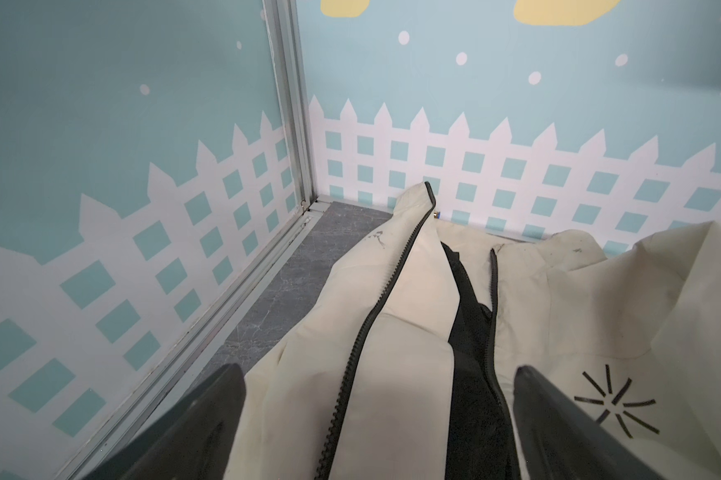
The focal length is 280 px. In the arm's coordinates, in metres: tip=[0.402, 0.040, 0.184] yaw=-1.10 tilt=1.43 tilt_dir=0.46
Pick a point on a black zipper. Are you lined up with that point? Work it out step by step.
Black zipper: at (340, 408)
Where the gripper would land if it went straight down: (372, 464)
Offset right in the image ≈ -0.018 m
Offset up in the image ≈ 0.022 m
Image right, in the arm's axes = (cos(yaw), sin(yaw)) = (cos(-1.10), sin(-1.10)) = (0.454, -0.891)
Image up, in the arm's axes = (-sin(yaw), cos(yaw)) = (0.891, 0.454)
Move = offset right × image right + offset up × image up = -0.018 × (0.454, -0.891) + 0.022 × (0.891, 0.454) = (0.011, 0.026) m
New position = tip + move = (0.402, 0.040) + (0.011, 0.026) = (0.413, 0.066) m
Distance to move = √(0.011² + 0.026²) = 0.028 m
Lined up (within 0.02 m)? 0.028 ≥ 0.02, so no
